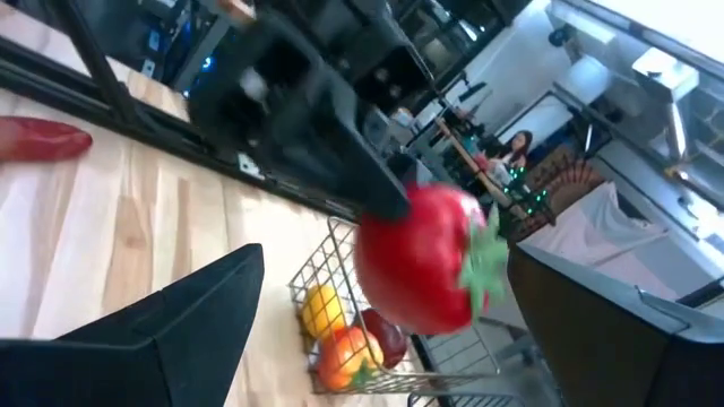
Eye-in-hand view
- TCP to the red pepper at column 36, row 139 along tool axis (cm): 27.4
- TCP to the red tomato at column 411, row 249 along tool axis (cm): 3.7
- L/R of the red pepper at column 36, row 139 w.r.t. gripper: left
